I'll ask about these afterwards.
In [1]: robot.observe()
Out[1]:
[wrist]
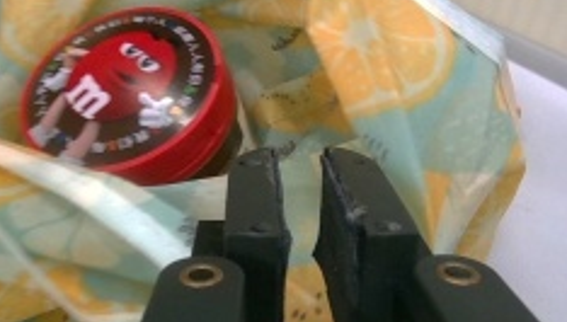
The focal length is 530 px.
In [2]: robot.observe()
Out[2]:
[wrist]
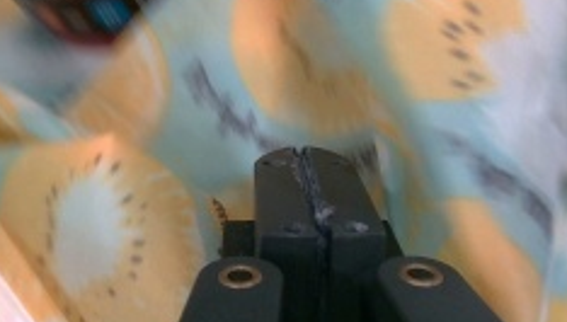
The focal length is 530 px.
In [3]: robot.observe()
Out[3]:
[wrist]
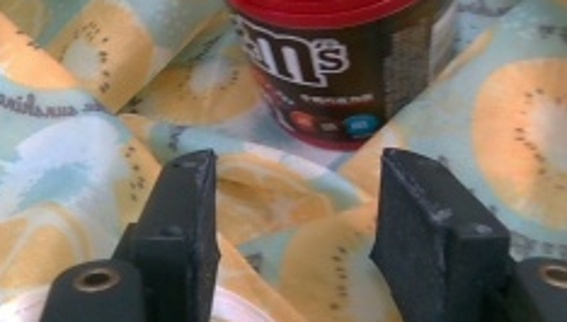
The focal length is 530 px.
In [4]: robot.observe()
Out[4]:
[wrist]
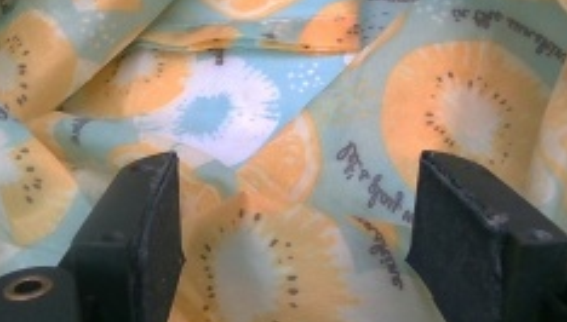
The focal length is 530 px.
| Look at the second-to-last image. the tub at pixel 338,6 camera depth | 117 mm. |
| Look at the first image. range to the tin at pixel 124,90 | 151 mm. |
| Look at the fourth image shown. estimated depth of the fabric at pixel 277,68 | 178 mm. |
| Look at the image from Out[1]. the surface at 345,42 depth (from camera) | 119 mm. |
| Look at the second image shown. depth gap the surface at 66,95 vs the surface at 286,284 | 61 mm. |
